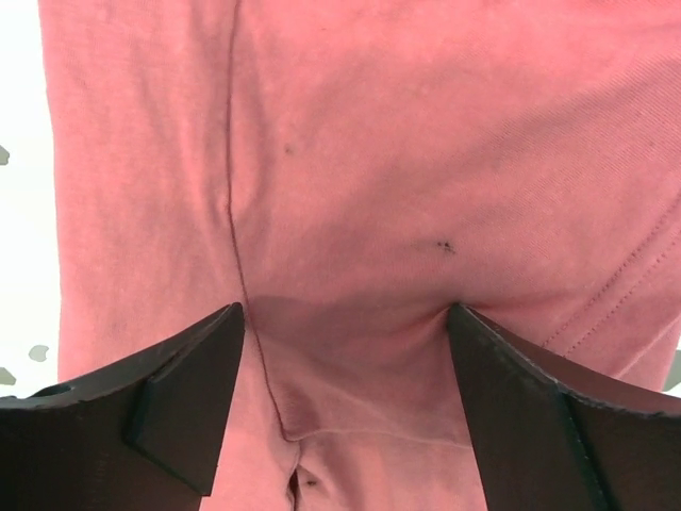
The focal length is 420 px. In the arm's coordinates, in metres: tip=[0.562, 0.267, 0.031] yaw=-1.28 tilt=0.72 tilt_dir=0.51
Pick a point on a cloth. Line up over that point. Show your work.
Cloth: pixel (348, 167)
Spot straight below the gripper: (349, 306)
Gap right in the image ≈ 0.000 m
Gap up in the image ≈ 0.051 m
Image right, in the arm's axes = (cos(yaw), sin(yaw)) = (cos(-1.28), sin(-1.28)) = (0.287, -0.958)
Image up, in the arm's axes = (-sin(yaw), cos(yaw)) = (0.958, 0.287)
Move = gap right · image right + gap up · image up = 0.000 · (0.287, -0.958) + 0.051 · (0.958, 0.287) = (0.049, 0.015) m
Target = tip + move = (0.562, 0.267) + (0.049, 0.015) = (0.611, 0.282) m
Distance to move = √(0.049² + 0.015²) = 0.051 m
Lined up before the move (within 0.02 m)? 0.051 ≥ 0.02, so no
